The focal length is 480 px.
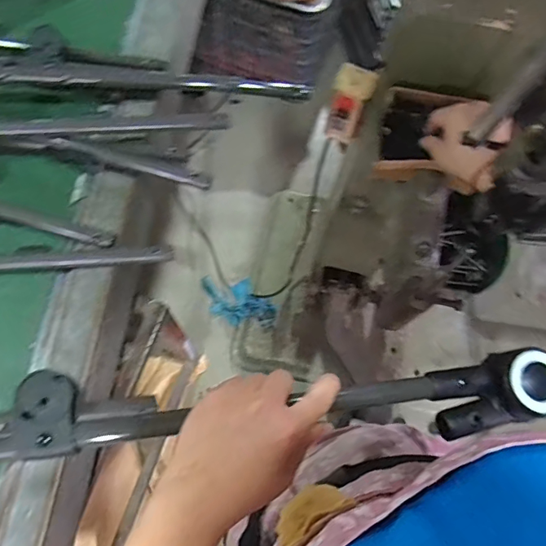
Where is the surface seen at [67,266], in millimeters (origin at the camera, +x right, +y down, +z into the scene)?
(-240, -7, 557)

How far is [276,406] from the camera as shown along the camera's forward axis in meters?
0.34

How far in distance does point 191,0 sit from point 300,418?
2.270 ft

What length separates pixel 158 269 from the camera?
1453mm

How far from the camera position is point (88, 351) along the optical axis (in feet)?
1.74

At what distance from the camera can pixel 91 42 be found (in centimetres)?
76.1

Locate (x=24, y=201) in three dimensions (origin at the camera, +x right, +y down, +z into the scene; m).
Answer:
(-0.319, -0.091, 0.613)

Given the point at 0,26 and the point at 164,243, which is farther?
the point at 164,243

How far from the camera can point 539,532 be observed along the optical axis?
195 millimetres

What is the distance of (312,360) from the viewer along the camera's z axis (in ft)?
4.30

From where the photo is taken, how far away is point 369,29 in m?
1.59

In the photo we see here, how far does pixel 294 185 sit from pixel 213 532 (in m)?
1.33

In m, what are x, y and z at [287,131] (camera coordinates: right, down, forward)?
(0.050, -0.496, 1.677)

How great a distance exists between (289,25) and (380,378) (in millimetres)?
1050

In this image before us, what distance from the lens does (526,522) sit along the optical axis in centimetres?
19.9

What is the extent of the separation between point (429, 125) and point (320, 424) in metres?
0.36

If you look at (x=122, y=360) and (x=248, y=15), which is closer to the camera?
(x=122, y=360)

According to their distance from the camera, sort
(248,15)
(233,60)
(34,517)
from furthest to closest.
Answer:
(233,60)
(248,15)
(34,517)

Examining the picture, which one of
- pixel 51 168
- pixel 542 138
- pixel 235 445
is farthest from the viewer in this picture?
pixel 51 168

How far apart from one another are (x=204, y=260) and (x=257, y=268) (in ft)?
0.55

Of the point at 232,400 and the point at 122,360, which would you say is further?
the point at 122,360

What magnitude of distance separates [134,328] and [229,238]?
836 mm

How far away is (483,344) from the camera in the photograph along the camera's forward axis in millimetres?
1433
